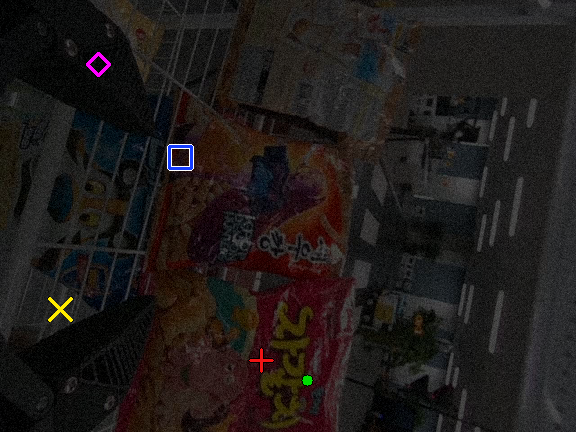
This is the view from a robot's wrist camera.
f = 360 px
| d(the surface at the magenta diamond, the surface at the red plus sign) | 298 mm |
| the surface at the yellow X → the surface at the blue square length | 393 mm |
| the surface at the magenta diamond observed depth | 122 mm |
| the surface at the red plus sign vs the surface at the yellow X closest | The surface at the red plus sign |
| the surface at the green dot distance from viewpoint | 365 mm |
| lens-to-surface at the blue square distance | 338 mm |
